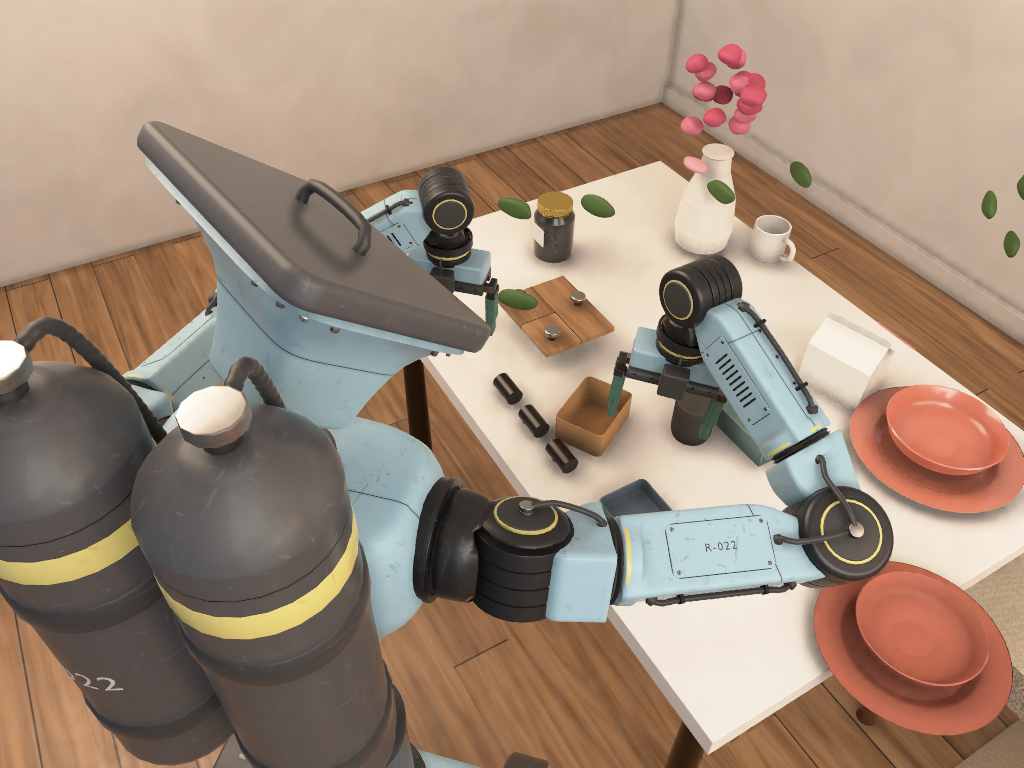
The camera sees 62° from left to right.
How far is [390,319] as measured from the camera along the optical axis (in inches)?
23.77

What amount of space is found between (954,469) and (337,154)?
8.306 feet

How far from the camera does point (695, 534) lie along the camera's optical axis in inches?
32.47

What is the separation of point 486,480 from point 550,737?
0.715m

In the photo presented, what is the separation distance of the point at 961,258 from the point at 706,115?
1.668 metres

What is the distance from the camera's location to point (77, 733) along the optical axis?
1804mm

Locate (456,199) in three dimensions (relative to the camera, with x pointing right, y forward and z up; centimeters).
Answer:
(-7.2, 110.1, 24.0)

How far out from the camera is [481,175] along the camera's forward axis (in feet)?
11.223

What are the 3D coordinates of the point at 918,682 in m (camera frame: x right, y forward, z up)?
(0.521, 1.087, -0.383)

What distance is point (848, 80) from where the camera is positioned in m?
2.977

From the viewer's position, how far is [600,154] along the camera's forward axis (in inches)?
139.66

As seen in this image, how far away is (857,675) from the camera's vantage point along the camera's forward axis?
3.718 feet

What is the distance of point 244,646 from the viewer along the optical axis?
58.5 cm

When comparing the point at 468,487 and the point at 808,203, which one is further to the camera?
the point at 808,203

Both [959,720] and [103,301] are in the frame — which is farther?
[103,301]

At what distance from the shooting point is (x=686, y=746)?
1310 millimetres

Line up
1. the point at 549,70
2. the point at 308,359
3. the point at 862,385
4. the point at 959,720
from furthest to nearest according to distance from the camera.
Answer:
the point at 549,70, the point at 862,385, the point at 959,720, the point at 308,359

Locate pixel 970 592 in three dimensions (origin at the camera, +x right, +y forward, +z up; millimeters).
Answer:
(797, 1472, -362)

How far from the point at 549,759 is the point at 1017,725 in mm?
1015

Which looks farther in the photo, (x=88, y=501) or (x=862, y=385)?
(x=862, y=385)

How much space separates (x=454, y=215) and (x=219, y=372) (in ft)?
1.544

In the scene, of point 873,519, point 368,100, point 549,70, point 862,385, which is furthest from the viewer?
point 549,70

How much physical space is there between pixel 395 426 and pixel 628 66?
2102mm
